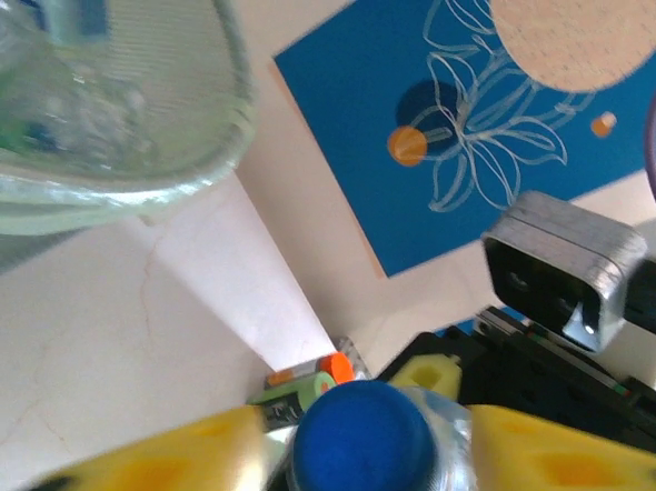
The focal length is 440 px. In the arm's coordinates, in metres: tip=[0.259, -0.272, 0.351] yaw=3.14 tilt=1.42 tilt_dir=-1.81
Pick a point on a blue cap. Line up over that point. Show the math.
Blue cap: pixel (364, 444)
Where the gripper would land: (363, 428)
Error right in the picture ≈ -0.004 m
Error up in the picture ≈ -0.006 m
Picture right, in the arm's axes = (cos(yaw), sin(yaw)) = (cos(3.14), sin(3.14)) = (-1.000, 0.002)
Picture up, in the arm's axes = (-sin(yaw), cos(yaw)) = (-0.002, -1.000)
Move = error right × picture right + error up × picture up = -0.004 × (-1.000, 0.002) + (-0.006) × (-0.002, -1.000) = (0.004, 0.006) m
Goal = tip + move = (0.259, -0.272) + (0.004, 0.006) = (0.263, -0.266) m
Distance to move = √(0.004² + 0.006²) = 0.007 m
Lined up to begin with (within 0.02 m)? 0.007 < 0.02, so yes
